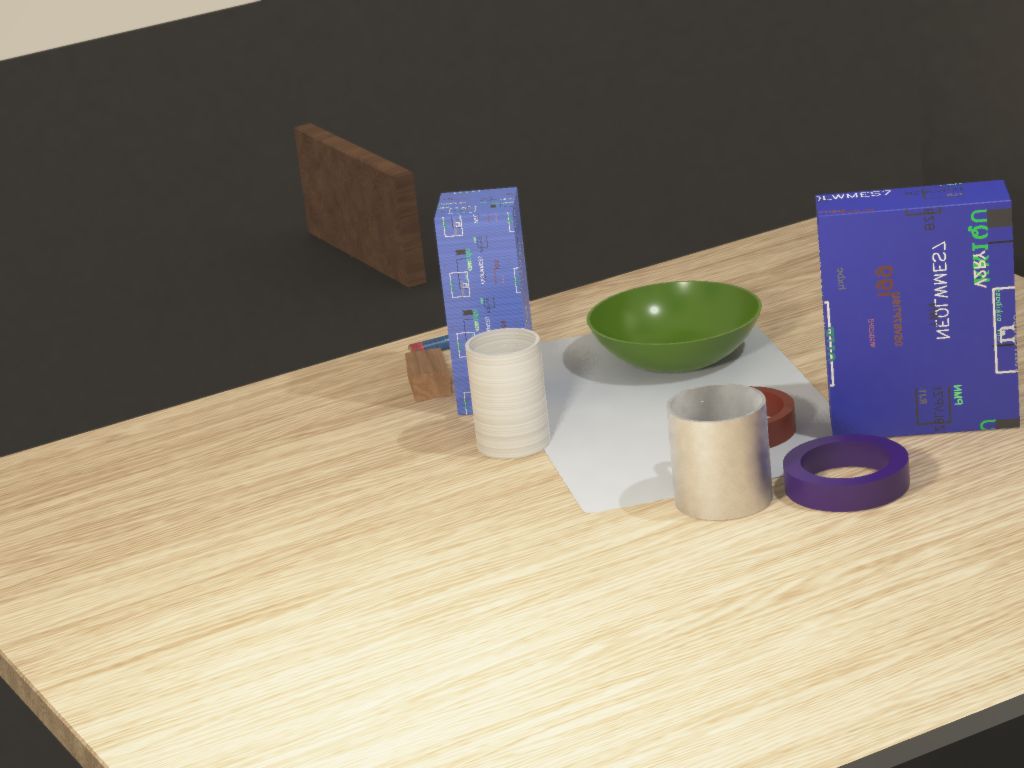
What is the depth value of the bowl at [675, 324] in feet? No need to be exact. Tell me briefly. That's 9 feet.
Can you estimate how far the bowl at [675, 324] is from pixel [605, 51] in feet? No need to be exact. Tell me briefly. Close to 12 feet.
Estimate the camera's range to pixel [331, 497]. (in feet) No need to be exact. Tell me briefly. About 8 feet from the camera.
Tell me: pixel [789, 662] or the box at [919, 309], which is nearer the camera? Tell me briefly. Closer: pixel [789, 662]
